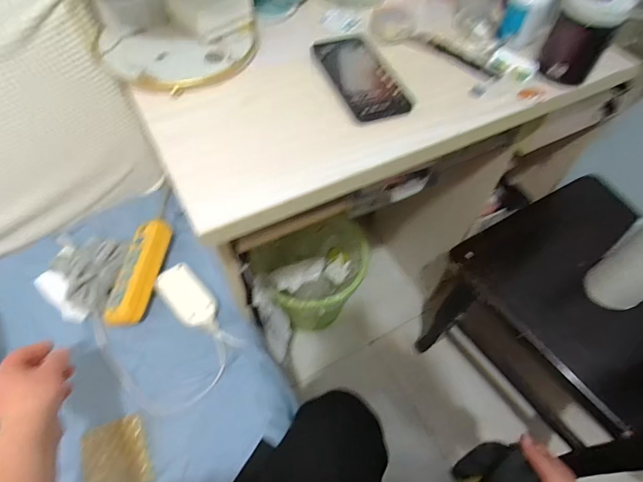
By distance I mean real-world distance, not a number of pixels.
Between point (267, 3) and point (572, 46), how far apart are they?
401 mm

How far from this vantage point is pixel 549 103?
1.663 feet

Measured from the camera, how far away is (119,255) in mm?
630

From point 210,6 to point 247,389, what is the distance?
50.0cm

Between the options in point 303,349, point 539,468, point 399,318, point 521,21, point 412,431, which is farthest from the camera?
point 399,318

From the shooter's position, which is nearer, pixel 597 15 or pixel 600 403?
pixel 597 15

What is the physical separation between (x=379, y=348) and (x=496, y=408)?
1.134 feet

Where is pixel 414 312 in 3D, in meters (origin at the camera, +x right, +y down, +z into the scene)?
(0.279, 0.218, 1.161)

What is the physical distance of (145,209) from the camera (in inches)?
26.11

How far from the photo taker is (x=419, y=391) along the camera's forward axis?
0.95m

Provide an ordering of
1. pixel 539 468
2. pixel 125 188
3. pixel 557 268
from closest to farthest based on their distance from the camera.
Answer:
1. pixel 539 468
2. pixel 125 188
3. pixel 557 268

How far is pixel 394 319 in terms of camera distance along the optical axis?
121.4 cm

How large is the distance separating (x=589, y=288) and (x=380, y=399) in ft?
1.81

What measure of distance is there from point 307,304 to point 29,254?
488mm

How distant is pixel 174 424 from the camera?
52.2 cm

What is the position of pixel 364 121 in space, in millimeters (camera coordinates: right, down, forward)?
(49, -132, 450)

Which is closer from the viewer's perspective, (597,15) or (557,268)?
(597,15)

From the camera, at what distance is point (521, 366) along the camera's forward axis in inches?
29.07

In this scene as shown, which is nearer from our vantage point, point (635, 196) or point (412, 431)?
point (412, 431)

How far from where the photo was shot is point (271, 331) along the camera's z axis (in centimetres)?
72.0

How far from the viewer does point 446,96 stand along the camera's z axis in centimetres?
48.2

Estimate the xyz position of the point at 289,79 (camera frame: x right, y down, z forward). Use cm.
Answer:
(-3.8, -19.2, 48.8)

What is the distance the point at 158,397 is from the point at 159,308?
12.9 centimetres
